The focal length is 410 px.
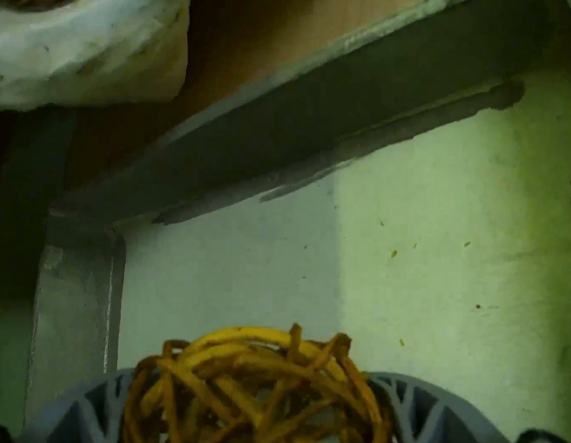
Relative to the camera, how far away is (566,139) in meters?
0.13

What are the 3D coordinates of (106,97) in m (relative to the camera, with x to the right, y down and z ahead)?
(-0.072, -0.051, 0.162)

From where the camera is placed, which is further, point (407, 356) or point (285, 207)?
point (285, 207)

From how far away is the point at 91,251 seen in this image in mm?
233

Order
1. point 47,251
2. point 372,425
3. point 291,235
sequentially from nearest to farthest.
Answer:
point 372,425 < point 291,235 < point 47,251

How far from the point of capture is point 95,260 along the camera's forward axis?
0.23 metres

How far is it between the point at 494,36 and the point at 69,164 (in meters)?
0.32

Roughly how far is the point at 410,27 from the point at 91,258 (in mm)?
202

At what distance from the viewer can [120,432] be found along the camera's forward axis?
8.3cm

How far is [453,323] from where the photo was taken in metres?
0.14

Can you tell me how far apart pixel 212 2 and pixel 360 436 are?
283 millimetres

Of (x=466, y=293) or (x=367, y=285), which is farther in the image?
(x=367, y=285)

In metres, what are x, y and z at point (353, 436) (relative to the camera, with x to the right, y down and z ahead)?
(0.016, 0.050, 0.091)

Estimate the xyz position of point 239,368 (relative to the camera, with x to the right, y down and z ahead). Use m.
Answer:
(-0.010, 0.034, 0.092)

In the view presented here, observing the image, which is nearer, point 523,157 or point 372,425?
point 372,425

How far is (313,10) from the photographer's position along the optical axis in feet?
0.73

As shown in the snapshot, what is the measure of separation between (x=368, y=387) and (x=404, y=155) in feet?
0.32

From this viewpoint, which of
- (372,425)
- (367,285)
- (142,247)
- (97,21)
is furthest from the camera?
(142,247)

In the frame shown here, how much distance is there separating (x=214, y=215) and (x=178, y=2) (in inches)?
4.23

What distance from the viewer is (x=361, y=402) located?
3.74 inches

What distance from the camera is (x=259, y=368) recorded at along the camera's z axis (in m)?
0.09

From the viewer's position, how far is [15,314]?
0.28 metres

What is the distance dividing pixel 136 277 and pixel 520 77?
21.3 centimetres
